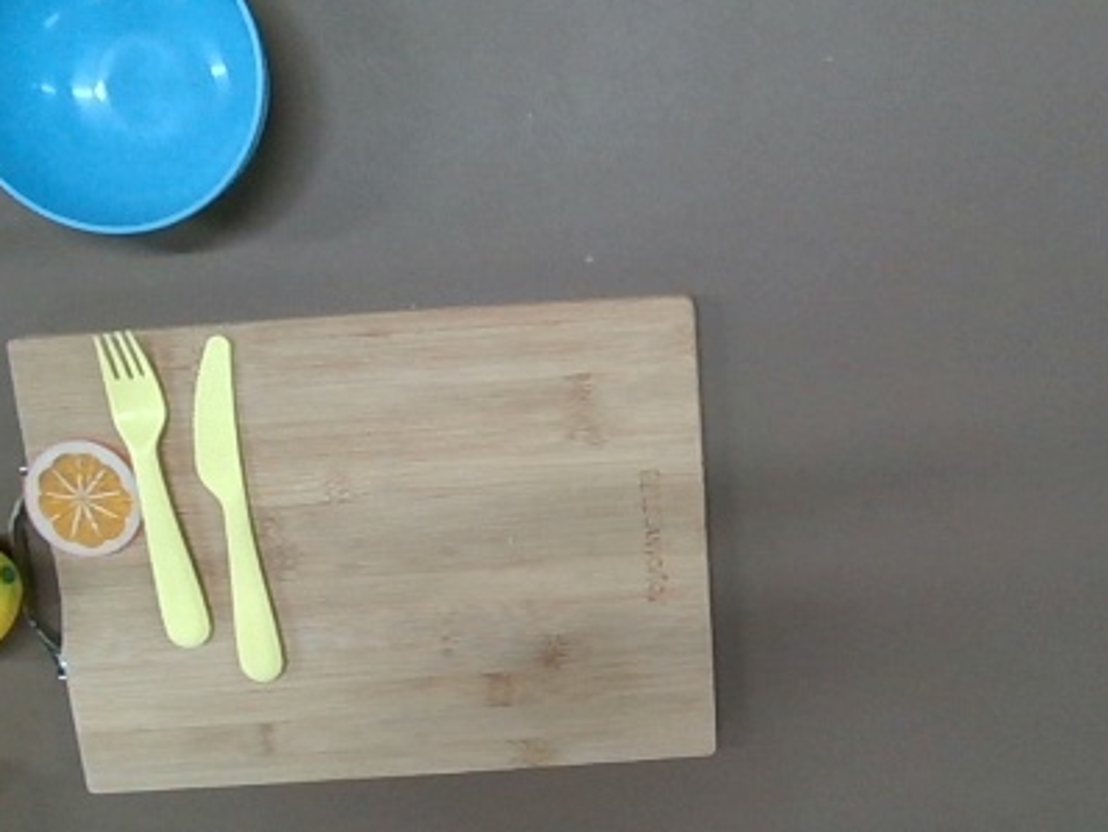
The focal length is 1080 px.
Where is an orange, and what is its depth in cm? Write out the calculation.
Location: (84, 507)
Endpoints: (83, 441), (83, 555)
Span in the image = 555 - 441 = 114 px
True span ~ 5.7 cm
Distance = focal length * true span / span in the image = 1080 * 5.7 / 114 = 54.0 cm
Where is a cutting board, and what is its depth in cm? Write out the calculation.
Location: (480, 477)
Endpoints: (54, 564), (701, 526)
Span in the image = sqrt((701 - 54)**2 + (564 - 526)**2) = 648 px
True span ~ 32.4 cm
Distance = focal length * true span / span in the image = 1080 * 32.4 / 648 = 54.0 cm
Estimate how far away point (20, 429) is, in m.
0.535
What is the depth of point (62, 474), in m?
0.523
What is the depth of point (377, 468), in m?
0.530
